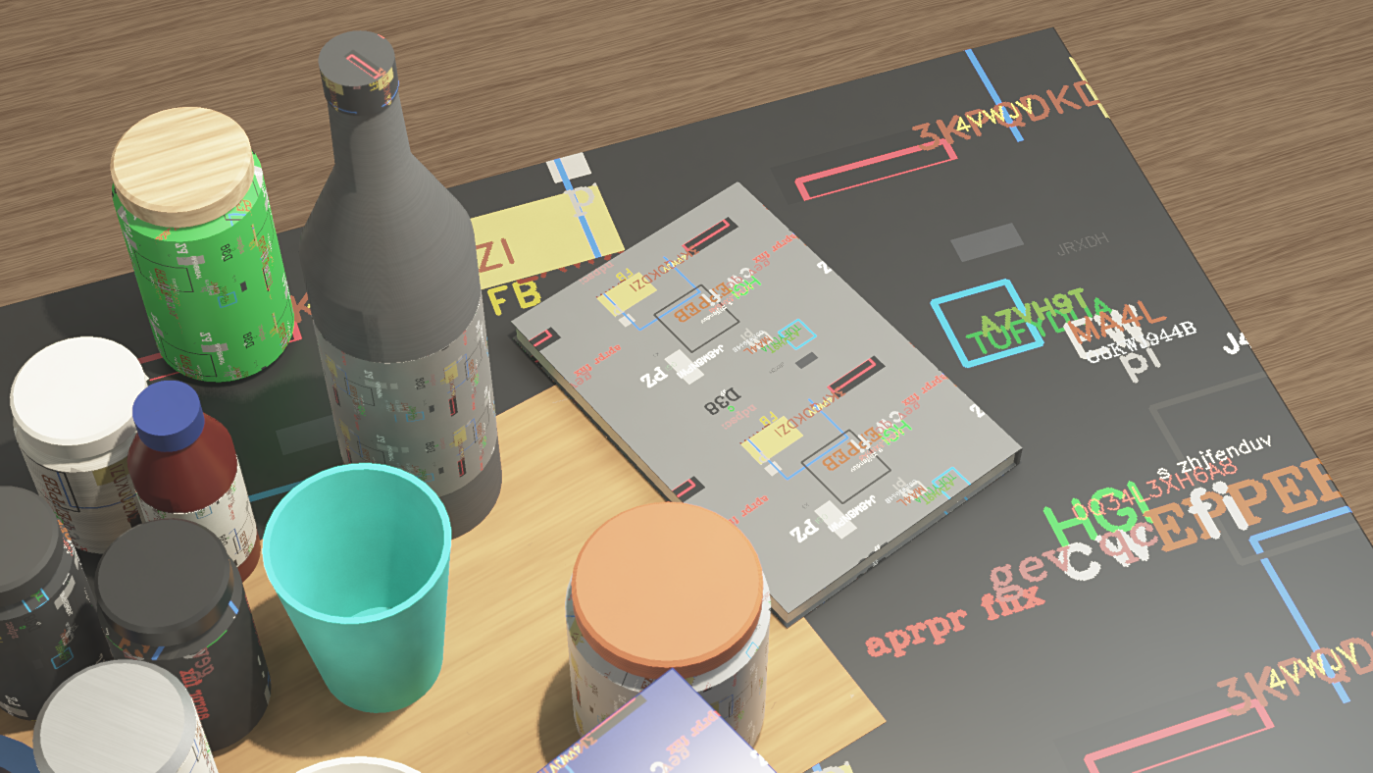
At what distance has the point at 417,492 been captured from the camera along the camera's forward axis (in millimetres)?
1056

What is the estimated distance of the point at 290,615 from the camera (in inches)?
40.83

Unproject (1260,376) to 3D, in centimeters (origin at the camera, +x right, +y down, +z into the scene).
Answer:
(29.4, -0.5, 121.6)

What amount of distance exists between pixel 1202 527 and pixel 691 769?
412 mm

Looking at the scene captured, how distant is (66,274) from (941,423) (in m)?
1.204

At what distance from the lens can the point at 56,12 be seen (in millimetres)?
2351

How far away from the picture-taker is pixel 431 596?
1.029 m

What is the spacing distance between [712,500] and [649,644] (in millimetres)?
171

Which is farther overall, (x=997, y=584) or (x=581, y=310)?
(x=581, y=310)

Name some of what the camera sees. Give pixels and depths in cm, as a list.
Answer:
- jar [186,621]: 100.2 cm
- bottle [190,470]: 106.5 cm

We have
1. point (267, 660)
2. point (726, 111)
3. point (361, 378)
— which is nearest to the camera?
point (361, 378)

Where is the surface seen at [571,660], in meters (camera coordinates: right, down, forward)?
(-0.051, 0.120, 1.041)

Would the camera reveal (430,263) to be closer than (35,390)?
Yes

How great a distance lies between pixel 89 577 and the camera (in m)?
1.146

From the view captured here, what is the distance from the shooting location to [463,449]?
110.6cm

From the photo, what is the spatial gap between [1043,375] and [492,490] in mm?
289

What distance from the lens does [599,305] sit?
1.223 meters

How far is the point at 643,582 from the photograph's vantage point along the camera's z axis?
1.010m
